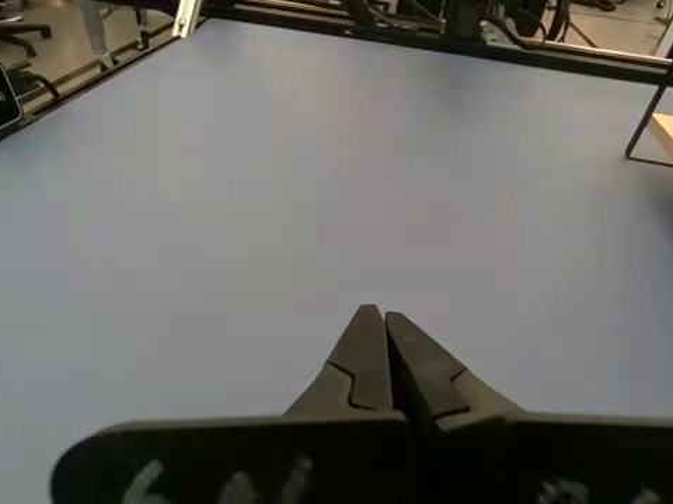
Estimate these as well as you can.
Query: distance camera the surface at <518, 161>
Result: The camera is 38.6 centimetres from the surface at <518, 161>.
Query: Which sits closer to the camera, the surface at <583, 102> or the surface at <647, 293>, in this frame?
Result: Looks like the surface at <647, 293>.
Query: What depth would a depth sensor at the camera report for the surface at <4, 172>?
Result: Roughly 30.1 centimetres from the viewpoint.
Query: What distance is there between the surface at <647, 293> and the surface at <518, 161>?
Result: The distance is about 15.7 centimetres.
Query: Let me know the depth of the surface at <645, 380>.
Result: About 22.1 centimetres.
